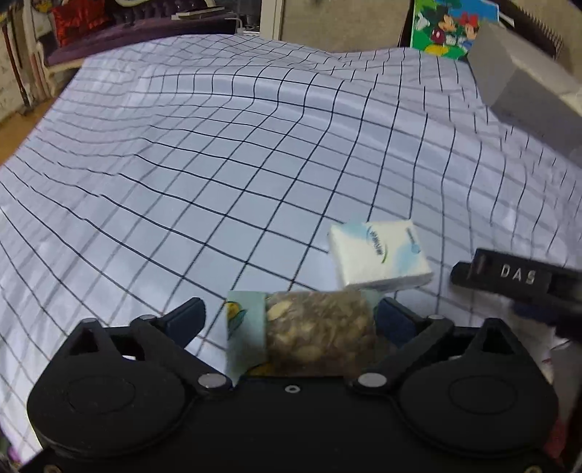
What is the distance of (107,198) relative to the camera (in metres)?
0.250

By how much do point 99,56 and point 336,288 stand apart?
79.8 cm

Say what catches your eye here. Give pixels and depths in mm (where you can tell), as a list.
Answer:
- herb sachet [309, 336]
- tissue pack [378, 252]: 191 mm
- checked cloth [218, 174]: 272 mm

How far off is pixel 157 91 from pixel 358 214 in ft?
1.406

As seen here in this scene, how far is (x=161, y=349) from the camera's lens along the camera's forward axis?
0.230ft

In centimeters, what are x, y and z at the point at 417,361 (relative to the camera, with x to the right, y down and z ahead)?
(3.5, 3.6, 6.7)

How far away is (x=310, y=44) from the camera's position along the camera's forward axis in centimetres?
63.5

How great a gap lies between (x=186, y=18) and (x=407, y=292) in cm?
144.1

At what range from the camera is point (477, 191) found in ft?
0.936

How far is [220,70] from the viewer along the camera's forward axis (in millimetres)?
365

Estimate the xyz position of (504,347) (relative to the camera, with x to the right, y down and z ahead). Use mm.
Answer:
(71, 37, 65)

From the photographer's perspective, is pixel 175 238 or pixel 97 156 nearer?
pixel 175 238

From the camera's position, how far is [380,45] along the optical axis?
0.564 metres

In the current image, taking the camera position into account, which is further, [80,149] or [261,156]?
[80,149]

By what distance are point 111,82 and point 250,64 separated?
377mm

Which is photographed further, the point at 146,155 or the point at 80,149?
the point at 80,149

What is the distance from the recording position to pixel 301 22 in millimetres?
589

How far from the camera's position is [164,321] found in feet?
0.309
